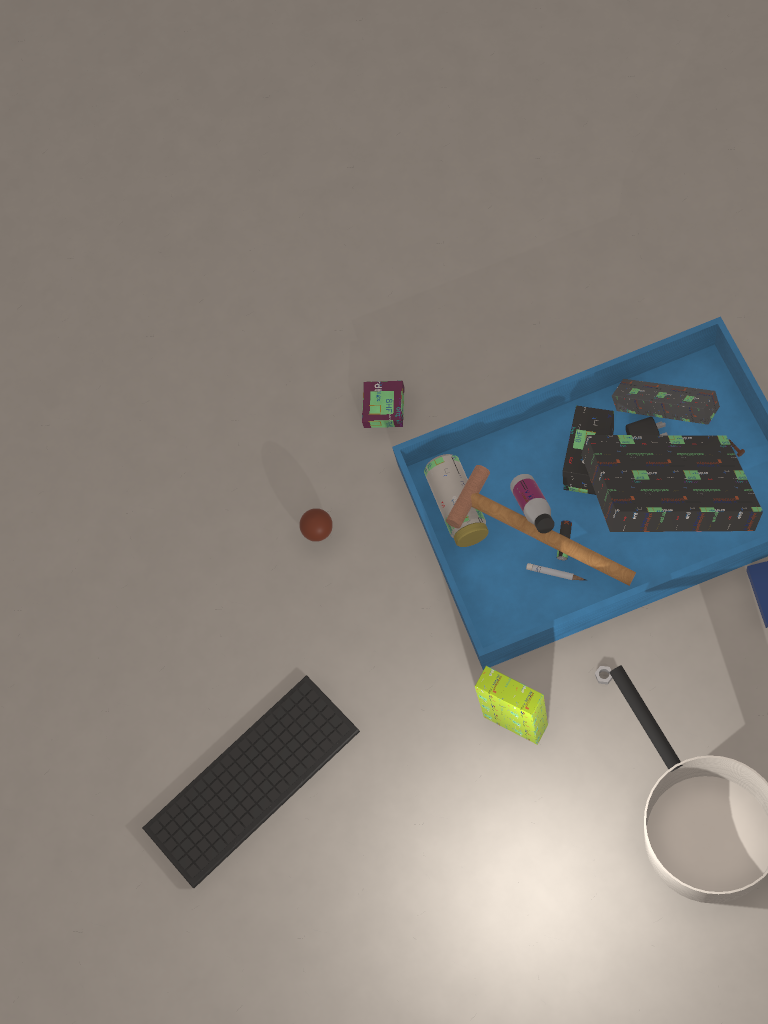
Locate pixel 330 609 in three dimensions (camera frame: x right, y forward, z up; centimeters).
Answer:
(-9.0, 244.1, -16.4)

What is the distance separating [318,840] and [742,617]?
76.5 centimetres

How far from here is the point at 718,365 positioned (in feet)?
8.242

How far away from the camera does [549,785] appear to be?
2.276m

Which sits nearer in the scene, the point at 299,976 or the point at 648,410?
the point at 299,976

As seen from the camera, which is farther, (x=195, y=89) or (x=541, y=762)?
(x=195, y=89)

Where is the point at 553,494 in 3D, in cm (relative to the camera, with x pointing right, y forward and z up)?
(28.7, 246.2, 3.0)

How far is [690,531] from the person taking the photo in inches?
90.30

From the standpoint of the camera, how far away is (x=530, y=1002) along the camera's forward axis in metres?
2.156

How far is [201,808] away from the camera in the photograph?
2326mm

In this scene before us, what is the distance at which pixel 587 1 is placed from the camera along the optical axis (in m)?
2.861

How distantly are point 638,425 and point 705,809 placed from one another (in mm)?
644

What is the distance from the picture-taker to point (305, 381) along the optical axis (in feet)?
8.590

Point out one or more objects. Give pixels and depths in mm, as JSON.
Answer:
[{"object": "box", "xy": [666, 401], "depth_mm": 2410}, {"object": "bottle", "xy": [532, 502], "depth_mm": 2359}]

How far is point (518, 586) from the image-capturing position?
2.407 m

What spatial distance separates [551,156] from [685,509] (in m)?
0.826

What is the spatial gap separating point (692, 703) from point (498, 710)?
1.043ft

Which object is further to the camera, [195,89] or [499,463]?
[195,89]
